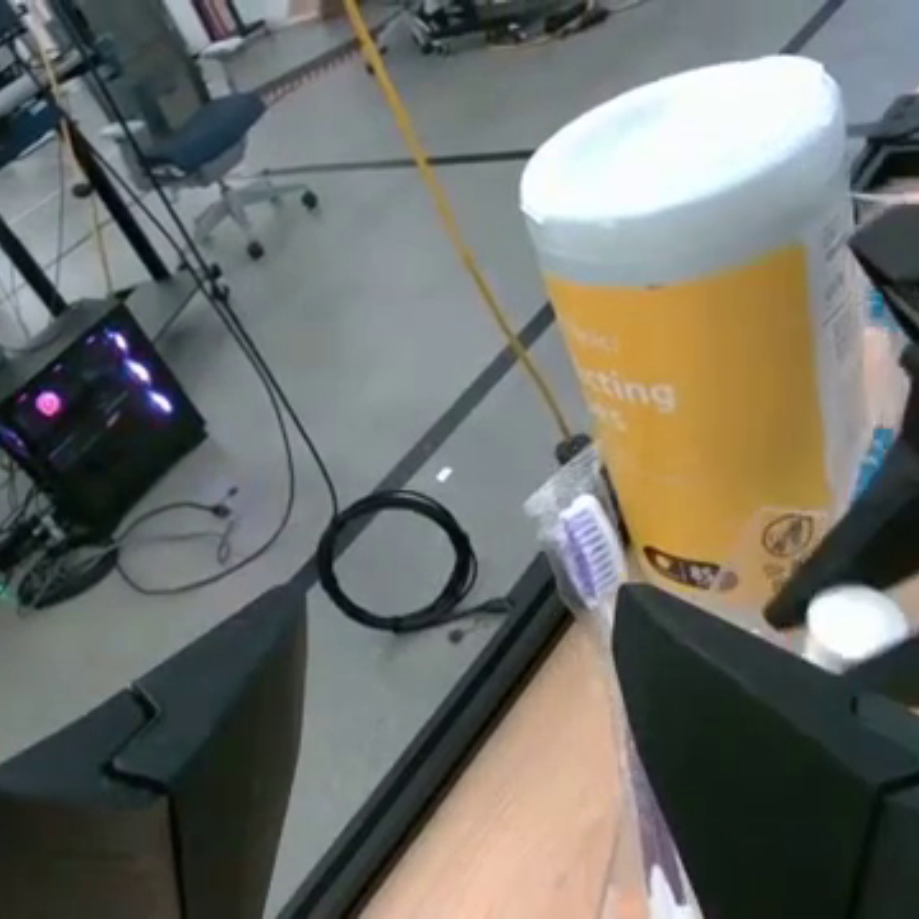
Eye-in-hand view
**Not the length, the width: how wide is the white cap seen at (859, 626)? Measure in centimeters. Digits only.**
2.3

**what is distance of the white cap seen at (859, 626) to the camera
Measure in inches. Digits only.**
8.0

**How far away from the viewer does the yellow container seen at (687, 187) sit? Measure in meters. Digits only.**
0.250

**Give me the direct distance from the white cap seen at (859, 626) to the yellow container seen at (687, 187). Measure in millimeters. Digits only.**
135

